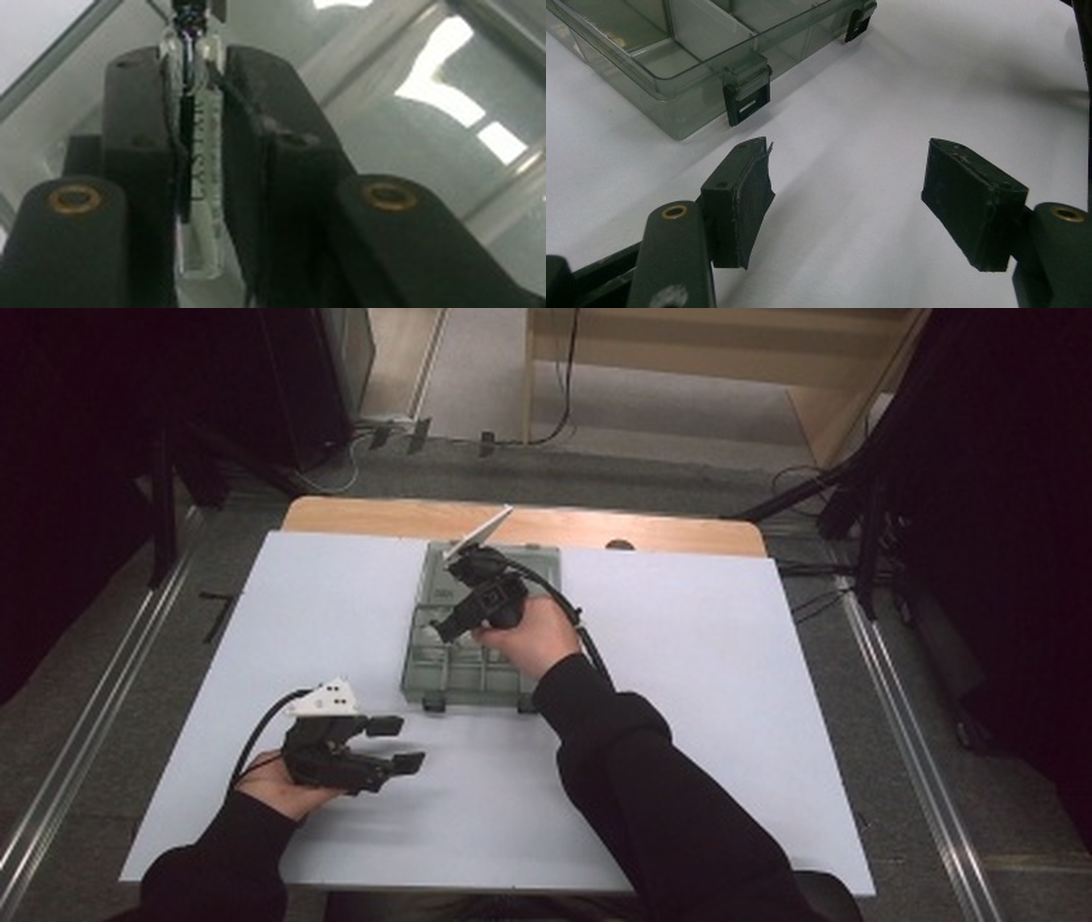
Q1. From this vantage point, how far off is the spot at pixel <509, 9>, in meters? Tell me briefly.
A1. I'd say 0.175 m.

Q2. How far do you reckon the spot at pixel <416, 245> is from the spot at pixel <401, 149>, in meters? Tell me briefly.
A2. roughly 0.109 m

Q3. Please estimate how far the spot at pixel <294, 280> lies from the spot at pixel <321, 97>. (in meters) Tell me briefly.
A3. approx 0.095 m

Q4. Is the spot at pixel <329, 161> less than 0.043 m away from where the picture was taken?
A4. no

